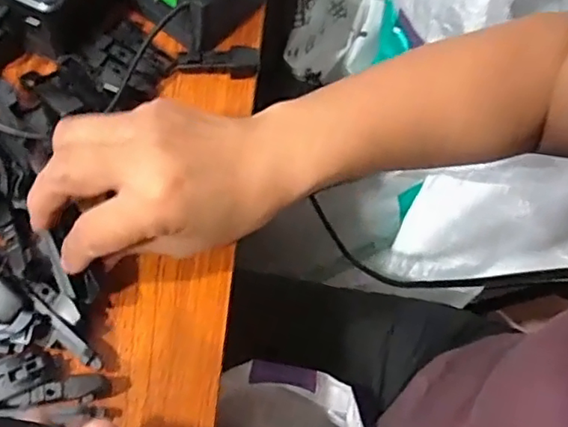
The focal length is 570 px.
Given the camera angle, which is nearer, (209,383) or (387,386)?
(209,383)

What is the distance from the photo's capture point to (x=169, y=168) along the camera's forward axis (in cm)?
24.1

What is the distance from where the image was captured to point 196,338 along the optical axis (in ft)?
0.95

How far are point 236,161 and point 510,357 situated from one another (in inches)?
6.17

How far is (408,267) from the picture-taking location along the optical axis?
65.2 cm

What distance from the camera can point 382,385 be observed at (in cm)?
46.1

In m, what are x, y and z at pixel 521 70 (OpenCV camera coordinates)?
(0.113, -0.068, 0.309)

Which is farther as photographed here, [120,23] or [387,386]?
[387,386]

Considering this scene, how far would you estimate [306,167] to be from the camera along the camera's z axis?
0.929 ft

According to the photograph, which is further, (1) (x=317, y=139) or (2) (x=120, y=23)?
(2) (x=120, y=23)

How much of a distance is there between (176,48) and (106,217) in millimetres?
170

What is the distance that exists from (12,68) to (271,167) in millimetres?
190

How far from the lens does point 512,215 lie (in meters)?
0.64

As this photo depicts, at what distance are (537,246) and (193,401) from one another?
46.7 centimetres

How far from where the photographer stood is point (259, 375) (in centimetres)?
42.9

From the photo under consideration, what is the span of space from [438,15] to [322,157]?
0.819 ft

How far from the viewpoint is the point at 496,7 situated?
42.1 cm

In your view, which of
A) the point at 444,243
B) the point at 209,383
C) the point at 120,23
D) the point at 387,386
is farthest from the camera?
the point at 444,243

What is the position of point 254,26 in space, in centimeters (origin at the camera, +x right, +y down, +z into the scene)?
(-2.3, -12.2, 39.2)

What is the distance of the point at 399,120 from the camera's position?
0.983 ft

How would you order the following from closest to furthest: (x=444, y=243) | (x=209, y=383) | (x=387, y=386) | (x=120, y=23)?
(x=209, y=383) < (x=120, y=23) < (x=387, y=386) < (x=444, y=243)

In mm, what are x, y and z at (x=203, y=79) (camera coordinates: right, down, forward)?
(-54, -83, 368)

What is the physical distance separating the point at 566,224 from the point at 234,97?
1.343ft
